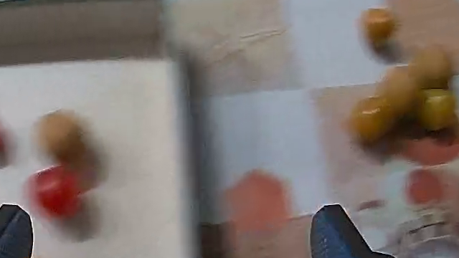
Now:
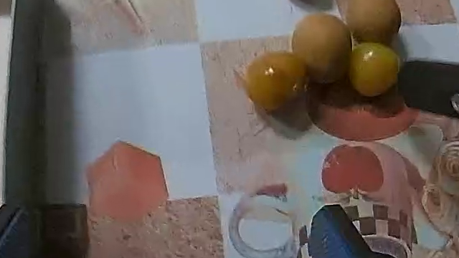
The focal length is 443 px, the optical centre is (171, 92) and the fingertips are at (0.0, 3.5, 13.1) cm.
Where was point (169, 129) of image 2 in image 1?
[288, 158]
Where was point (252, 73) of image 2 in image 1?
[353, 114]
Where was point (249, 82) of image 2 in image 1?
[350, 121]
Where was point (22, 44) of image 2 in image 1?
[180, 86]
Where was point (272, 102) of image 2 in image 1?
[371, 136]
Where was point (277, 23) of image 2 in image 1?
[365, 74]
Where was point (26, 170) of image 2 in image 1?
[193, 197]
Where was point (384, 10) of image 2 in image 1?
[441, 62]
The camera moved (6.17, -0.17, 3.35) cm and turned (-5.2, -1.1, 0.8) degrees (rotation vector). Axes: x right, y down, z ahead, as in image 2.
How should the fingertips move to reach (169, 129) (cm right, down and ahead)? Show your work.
In image 1: (288, 158)
Lens distortion: small
With the camera's turn undone = (288, 158) rotated by (5.2, 1.1, -0.8) degrees = (297, 116)
Shift in x = 297 - 169 = 128 px
Pixels from centre = 297 - 171 = 126 px
Depth = (focal length * move right - pixels from centre * move ahead) / shift = (443 * 6.17 - 126 * 3.35) / 128 = (2733.31 - 422.1) / 128 = 2311.21 / 128 = 18.1 cm
Right of the camera = (x - centre x) * depth / focal length = (169 - 171) * 18.1 / 443 = -0.1 cm
Down from the camera = (y - centre y) * depth / focal length = (129 - 92) * 18.1 / 443 = 1.5 cm
Offset = (right, down, depth) - fingertips = (-0.1, 1.5, 18.1) - (0.0, 3.5, 13.1) = (-0.1, -2.0, 5.0) cm
Between the fingers? no
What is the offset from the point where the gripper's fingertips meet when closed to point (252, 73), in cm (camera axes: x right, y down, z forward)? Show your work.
In image 1: (353, 114)
Lens distortion: too large to triangulate
Depth by eye ~ 16.3 cm
Right of the camera = (x - centre x) * depth / focal length = (252 - 171) * 16.3 / 443 = 3.0 cm
Down from the camera = (y - centre y) * depth / focal length = (73 - 92) * 16.3 / 443 = -0.7 cm
Offset = (right, down, depth) - fingertips = (3.0, -0.7, 16.3) - (0.0, 3.5, 13.1) = (3.0, -4.2, 3.2) cm
Between the fingers? no
